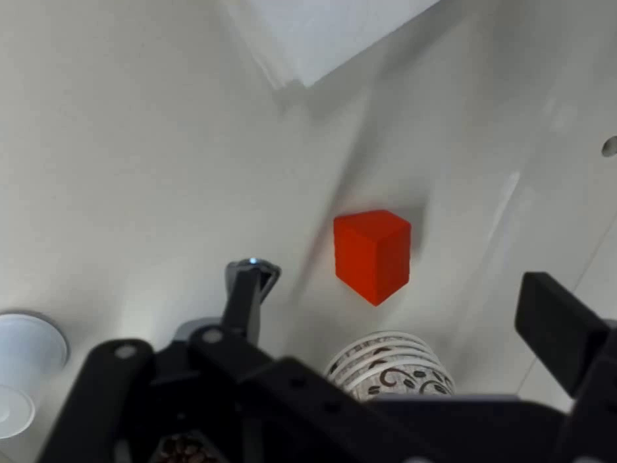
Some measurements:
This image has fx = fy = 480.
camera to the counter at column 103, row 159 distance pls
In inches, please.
9.4
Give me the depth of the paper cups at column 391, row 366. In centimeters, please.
30.2
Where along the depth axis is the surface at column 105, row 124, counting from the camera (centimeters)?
23.2
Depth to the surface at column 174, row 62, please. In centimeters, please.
22.8
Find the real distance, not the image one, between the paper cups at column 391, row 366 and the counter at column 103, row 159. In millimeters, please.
205
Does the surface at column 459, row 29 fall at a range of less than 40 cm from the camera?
Yes
